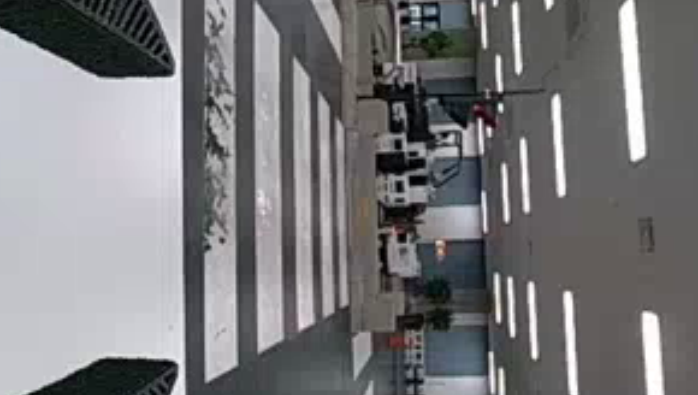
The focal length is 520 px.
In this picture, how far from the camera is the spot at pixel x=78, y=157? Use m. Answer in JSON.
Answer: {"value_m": 0.51}
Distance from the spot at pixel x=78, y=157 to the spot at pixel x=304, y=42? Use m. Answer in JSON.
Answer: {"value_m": 4.43}
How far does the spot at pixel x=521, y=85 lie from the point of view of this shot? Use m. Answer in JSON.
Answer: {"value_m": 8.55}
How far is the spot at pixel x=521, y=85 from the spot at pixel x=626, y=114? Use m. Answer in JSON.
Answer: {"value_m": 4.49}
